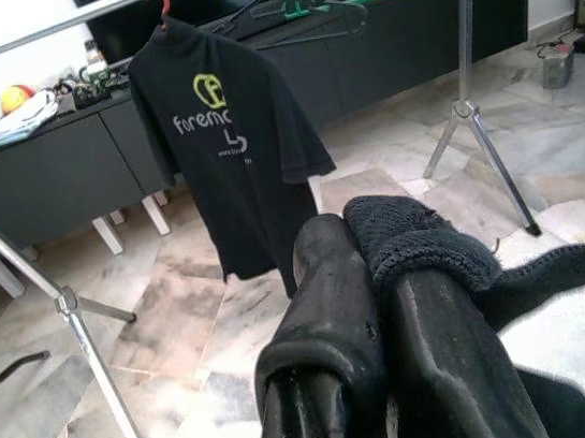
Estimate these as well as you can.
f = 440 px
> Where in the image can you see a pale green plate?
I can't answer that: there isn't a pale green plate in the photo.
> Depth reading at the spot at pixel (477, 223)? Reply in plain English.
Along the camera's viewing axis, the spot at pixel (477, 223) is 120.4 centimeters out.
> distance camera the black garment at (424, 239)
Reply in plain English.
The z-distance from the camera to the black garment at (424, 239) is 7.1 centimeters.
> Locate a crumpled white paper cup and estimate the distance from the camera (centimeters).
No crumpled white paper cup in view, so I can't say.
